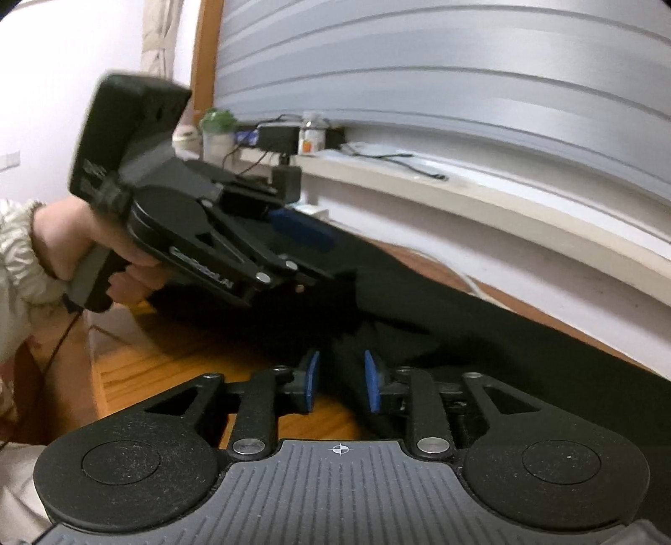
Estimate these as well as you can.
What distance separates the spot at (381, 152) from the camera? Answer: 52.1 cm, roughly.
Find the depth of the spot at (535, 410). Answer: The camera is 6.3 cm from the spot at (535, 410).
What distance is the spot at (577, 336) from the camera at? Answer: Approximately 28.2 cm.
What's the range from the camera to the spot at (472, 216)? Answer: Its depth is about 34.0 cm.
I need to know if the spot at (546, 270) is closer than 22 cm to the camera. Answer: no
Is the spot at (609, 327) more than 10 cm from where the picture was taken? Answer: yes
